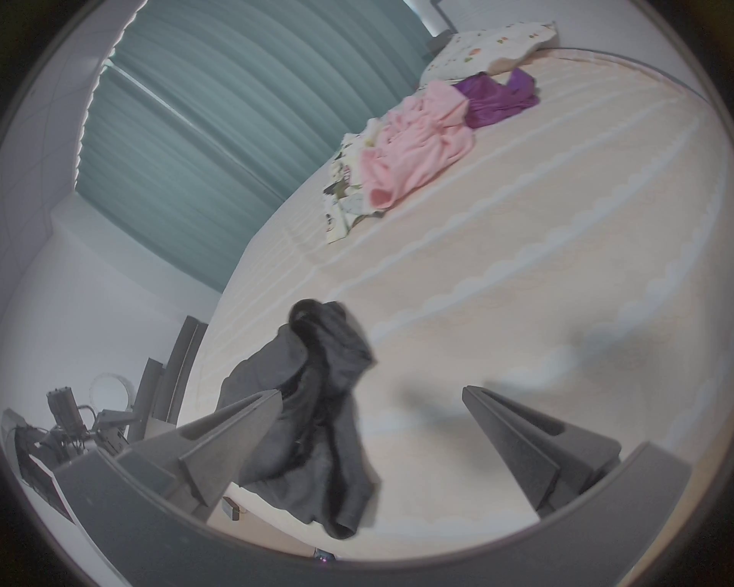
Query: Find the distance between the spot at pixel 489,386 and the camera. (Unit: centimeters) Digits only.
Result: 10.1
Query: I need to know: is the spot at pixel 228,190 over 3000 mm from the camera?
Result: No
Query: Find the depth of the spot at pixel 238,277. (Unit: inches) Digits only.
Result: 35.0
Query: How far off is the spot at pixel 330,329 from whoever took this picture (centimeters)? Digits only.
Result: 19.6
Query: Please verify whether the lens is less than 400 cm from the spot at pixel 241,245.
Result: Yes
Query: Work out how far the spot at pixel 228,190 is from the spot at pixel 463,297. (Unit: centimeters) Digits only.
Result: 196.0
